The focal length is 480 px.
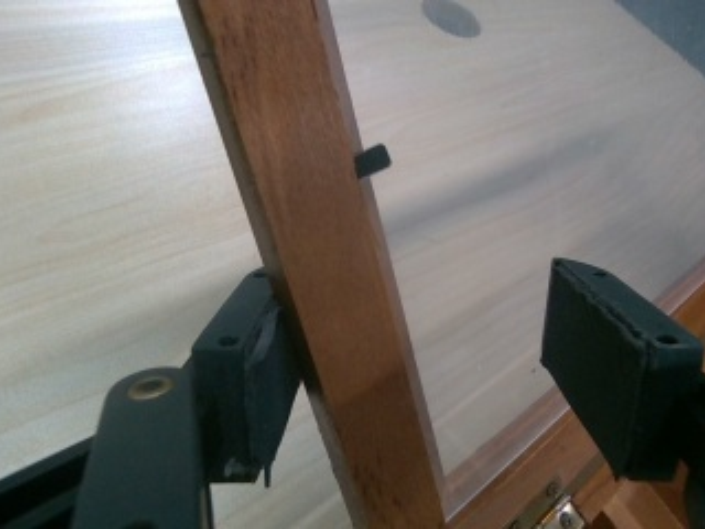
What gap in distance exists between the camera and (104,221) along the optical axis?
0.622 ft

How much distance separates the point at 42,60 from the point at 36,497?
0.745 ft

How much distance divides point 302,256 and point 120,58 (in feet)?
0.711

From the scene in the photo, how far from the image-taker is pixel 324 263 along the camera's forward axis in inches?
3.04

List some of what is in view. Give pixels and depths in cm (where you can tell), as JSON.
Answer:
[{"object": "rail", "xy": [324, 274], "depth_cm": 7.7}, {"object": "clear pane", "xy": [573, 166]}]

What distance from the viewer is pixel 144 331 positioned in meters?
0.171

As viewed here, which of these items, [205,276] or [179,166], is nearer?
[205,276]

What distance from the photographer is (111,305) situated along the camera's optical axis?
17.3cm

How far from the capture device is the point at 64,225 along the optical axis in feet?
0.604

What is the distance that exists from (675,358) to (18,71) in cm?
26.4

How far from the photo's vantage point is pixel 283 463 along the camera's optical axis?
160mm

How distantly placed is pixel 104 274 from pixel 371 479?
0.134 metres

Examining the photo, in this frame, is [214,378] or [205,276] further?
[205,276]

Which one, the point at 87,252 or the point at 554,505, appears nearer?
the point at 554,505

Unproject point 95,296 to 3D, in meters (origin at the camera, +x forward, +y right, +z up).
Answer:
(0.173, -0.091, -0.011)

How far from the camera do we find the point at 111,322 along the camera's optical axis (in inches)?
6.67

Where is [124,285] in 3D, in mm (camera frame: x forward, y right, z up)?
(178, -83, -8)

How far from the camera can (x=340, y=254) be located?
78mm
